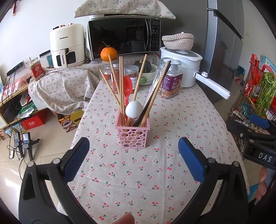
Report the depth value at the air fryer seen at 67,46. In inches, please.
Answer: ~17.7in
The spot at 118,176 is how far from the camera? In inches, please.
Answer: ~8.7in
Tell me the distance between the camera and the white spoon seen at 133,111. In inches, please.
Answer: ~8.1in
Tell me which of the red spoon seen at 127,87 and the microwave seen at 123,36 sits nearer to the lens.
Answer: the red spoon
The purple-label jar seen at 170,80 closer than 40in to the lens?
Answer: yep
